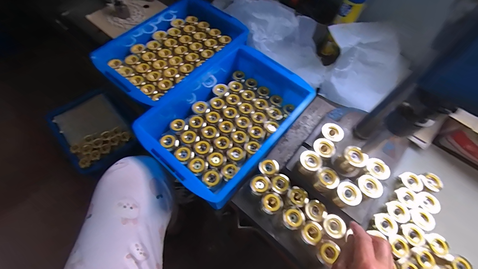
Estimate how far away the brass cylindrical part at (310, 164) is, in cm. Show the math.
Edges: (309, 150), (309, 176)
True size ≈ 5.2 cm
Size in pixels = 176 − 150 = 26 px
Focal length ≈ 220 px
Depth = focal length × true size / size in pixels = 220 × 5.2 / 26 = 44.0 cm
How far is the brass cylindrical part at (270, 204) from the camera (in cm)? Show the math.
Edges: (260, 203), (283, 203)
True size ≈ 4.5 cm
Size in pixels = 283 − 260 = 23 px
Depth = focal length × true size / size in pixels = 220 × 4.5 / 23 = 43.0 cm
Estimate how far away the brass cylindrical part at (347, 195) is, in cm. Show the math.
Edges: (333, 194), (362, 194)
True size ≈ 5.5 cm
Size in pixels = 362 − 333 = 29 px
Depth = focal length × true size / size in pixels = 220 × 5.5 / 29 = 41.7 cm
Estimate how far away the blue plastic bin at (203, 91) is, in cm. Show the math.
Edges: (268, 57), (171, 174)
True size ≈ 35.7 cm
Size in pixels = √((268 − 171)² + (174 − 57)²) = 152 px
Depth = focal length × true size / size in pixels = 220 × 35.7 / 152 = 51.7 cm
